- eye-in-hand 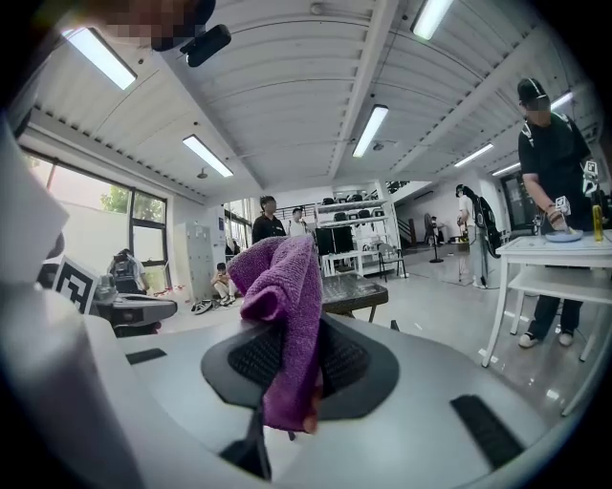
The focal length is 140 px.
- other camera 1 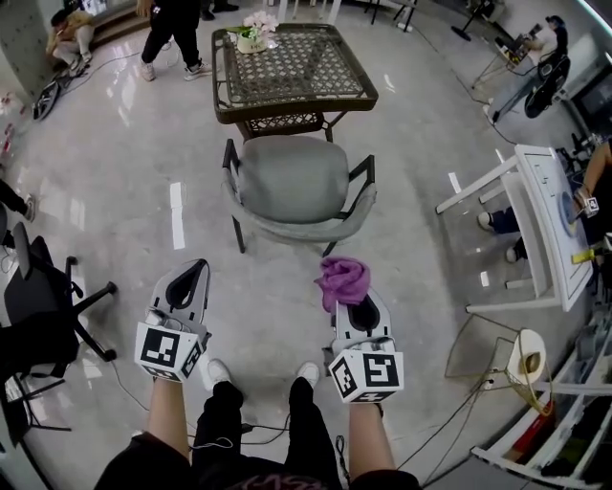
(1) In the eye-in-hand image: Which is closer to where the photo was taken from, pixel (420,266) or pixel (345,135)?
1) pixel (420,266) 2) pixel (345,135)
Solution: 2) pixel (345,135)
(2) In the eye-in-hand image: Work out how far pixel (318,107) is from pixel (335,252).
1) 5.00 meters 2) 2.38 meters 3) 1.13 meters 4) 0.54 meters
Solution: 2) 2.38 meters
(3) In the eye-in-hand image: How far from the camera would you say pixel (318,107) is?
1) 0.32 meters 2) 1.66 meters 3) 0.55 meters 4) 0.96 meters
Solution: 2) 1.66 meters
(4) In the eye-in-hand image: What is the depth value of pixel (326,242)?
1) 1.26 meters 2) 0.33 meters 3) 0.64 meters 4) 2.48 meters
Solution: 4) 2.48 meters
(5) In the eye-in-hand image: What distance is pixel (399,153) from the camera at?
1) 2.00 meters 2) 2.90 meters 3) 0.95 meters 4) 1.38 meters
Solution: 2) 2.90 meters
